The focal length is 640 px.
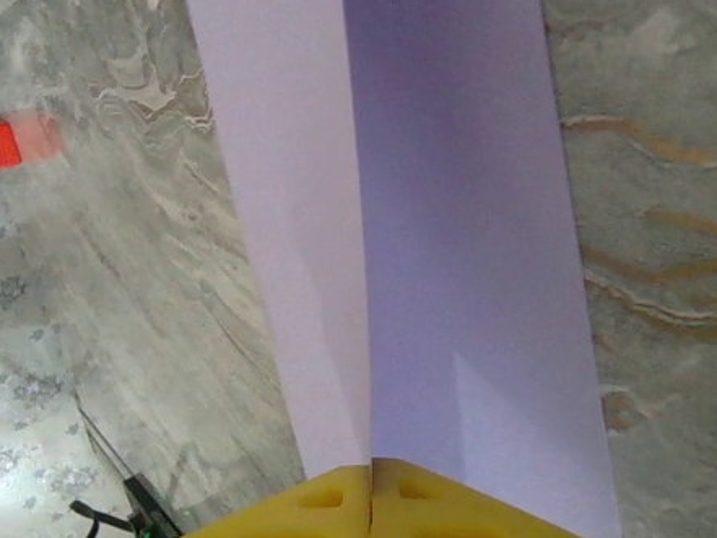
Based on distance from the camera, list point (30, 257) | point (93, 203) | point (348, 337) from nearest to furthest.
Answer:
point (348, 337) < point (93, 203) < point (30, 257)

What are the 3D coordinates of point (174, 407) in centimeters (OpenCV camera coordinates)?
(-9.2, 6.9, 32.0)

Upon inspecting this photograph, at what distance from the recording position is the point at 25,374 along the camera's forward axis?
679 mm

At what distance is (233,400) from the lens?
0.770 ft

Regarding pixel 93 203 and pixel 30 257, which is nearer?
pixel 93 203

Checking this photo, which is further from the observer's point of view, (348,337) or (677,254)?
(348,337)

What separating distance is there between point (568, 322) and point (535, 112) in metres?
0.03

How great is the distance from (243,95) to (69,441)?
2.238 feet

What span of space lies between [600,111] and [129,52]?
0.552 feet

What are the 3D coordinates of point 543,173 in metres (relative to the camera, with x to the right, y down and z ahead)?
(0.025, -0.013, 0.084)

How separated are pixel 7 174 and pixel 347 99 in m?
0.54

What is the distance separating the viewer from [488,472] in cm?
11.0

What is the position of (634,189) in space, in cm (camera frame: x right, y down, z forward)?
(3.3, -1.0, 7.6)

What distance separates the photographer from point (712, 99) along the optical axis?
0.07m

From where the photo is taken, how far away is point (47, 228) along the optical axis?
46.2 centimetres

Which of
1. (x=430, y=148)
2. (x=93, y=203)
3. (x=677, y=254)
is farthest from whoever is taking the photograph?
(x=93, y=203)

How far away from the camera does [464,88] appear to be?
0.09 meters

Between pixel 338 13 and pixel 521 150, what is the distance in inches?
1.59

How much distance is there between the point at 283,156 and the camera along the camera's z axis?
0.450ft

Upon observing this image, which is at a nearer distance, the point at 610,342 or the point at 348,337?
the point at 610,342

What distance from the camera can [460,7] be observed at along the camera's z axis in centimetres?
8.3

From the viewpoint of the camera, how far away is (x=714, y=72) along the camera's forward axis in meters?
0.06

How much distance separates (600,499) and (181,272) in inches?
6.85
